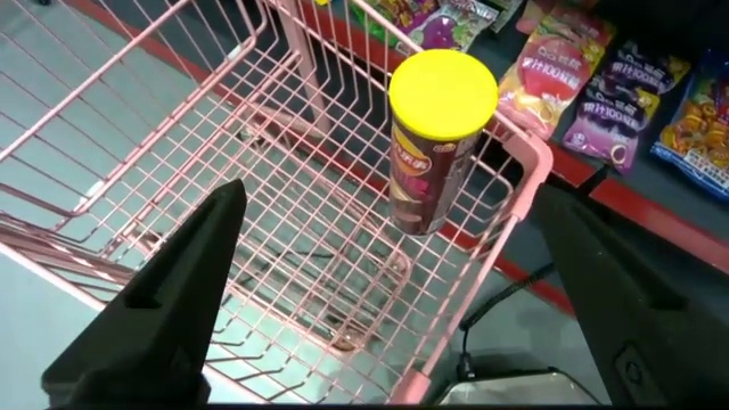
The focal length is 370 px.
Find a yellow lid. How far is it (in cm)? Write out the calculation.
Location: (444, 89)
Edge pixels: (388, 95), (497, 95)
Apparent size = 497 - 388 = 109 px
Physical size ≈ 6.8 cm
Depth = focal length × physical size / apparent size = 370 × 6.8 / 109 = 23.1 cm
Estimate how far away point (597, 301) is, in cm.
9.3
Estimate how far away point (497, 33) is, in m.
0.62
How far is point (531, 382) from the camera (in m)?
0.72
